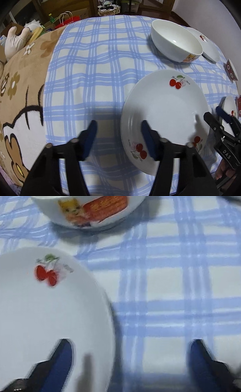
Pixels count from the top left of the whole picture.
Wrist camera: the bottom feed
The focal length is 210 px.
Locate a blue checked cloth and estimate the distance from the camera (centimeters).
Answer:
(199,273), 15.8 centimeters

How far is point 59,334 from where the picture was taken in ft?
0.54

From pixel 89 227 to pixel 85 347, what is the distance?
114 mm

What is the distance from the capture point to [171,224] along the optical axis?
185 mm

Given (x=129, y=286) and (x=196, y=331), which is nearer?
(x=196, y=331)

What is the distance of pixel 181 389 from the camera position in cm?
12.6

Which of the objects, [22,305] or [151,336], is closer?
[151,336]

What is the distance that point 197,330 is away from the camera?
0.469 feet

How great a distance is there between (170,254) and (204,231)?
0.04 meters

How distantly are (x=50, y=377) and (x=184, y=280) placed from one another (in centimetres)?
12.0

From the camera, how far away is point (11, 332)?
175mm

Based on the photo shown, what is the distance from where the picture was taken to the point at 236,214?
0.19m

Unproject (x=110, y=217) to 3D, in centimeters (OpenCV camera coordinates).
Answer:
(-0.9, -7.0, 18.4)

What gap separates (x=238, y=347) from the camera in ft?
0.43

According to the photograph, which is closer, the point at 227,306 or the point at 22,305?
the point at 227,306

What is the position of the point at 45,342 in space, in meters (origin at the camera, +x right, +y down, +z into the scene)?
(-0.063, 0.040, 0.164)

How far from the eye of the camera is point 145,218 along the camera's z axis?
0.696 feet

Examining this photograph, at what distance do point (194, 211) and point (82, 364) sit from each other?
18.4cm
